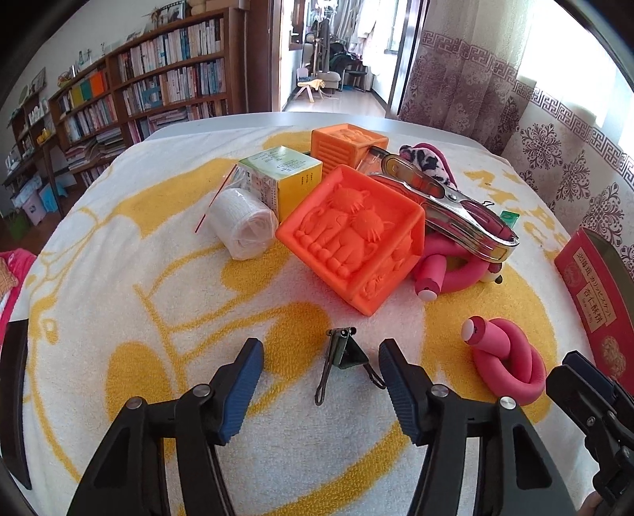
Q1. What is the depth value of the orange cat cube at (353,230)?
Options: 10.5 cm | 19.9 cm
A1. 10.5 cm

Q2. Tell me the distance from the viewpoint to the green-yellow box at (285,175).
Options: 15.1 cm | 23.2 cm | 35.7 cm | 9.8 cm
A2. 15.1 cm

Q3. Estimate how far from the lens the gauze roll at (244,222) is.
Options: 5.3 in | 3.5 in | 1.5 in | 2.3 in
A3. 5.3 in

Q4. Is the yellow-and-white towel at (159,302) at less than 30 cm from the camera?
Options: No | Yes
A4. Yes

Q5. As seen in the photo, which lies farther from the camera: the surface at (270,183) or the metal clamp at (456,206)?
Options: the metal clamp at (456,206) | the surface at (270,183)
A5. the surface at (270,183)

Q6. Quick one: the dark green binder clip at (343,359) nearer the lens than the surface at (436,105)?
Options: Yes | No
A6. Yes

